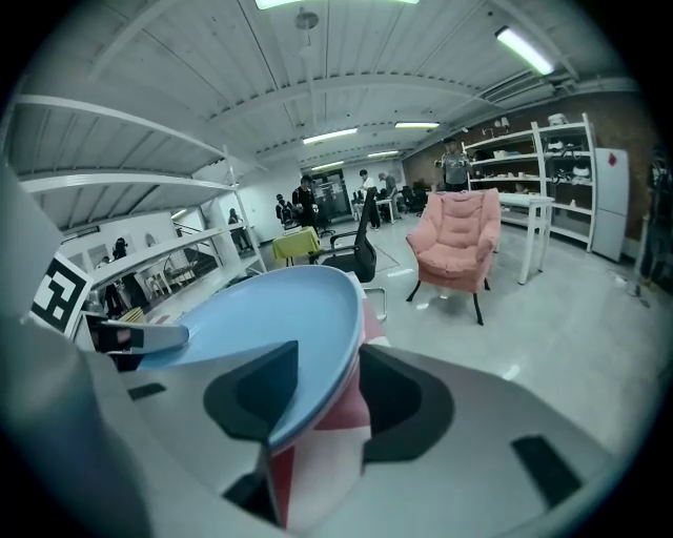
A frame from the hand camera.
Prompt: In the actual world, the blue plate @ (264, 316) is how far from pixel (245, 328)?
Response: 2.7cm

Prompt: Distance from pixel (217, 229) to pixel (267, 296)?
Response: 133.3cm

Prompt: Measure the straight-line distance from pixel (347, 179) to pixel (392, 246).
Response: 368.4cm

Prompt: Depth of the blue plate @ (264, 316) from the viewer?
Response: 17.3cm

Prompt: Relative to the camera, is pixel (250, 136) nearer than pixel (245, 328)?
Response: no

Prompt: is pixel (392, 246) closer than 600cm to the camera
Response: yes

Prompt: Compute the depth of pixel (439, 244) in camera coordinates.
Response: 116.7cm

